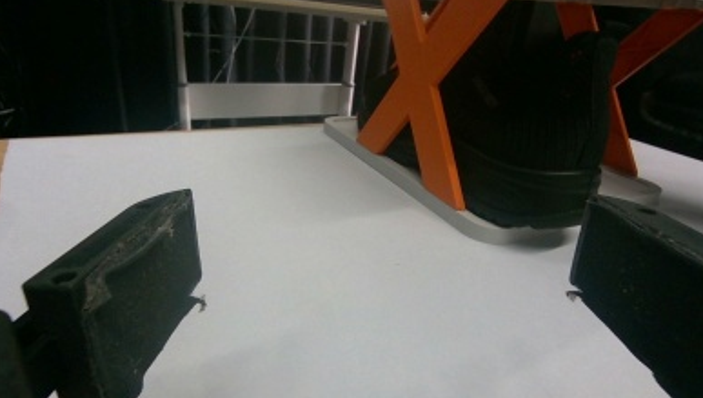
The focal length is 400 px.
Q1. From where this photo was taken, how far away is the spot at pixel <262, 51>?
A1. 203.9 cm.

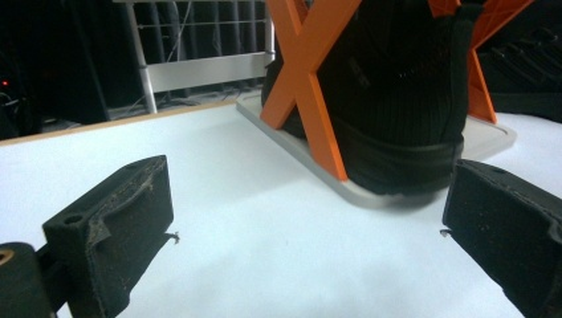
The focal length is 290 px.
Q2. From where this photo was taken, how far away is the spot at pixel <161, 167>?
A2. 8.5 cm.

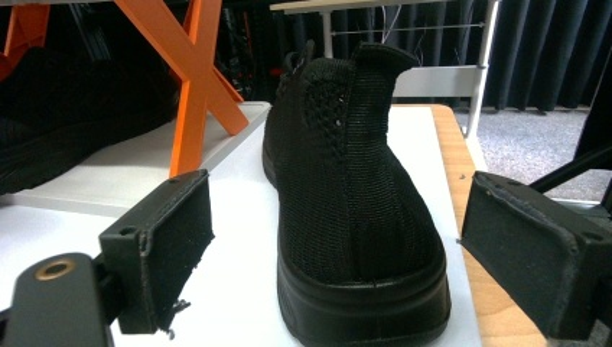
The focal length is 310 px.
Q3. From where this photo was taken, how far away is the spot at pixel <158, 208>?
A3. 7.3 cm.

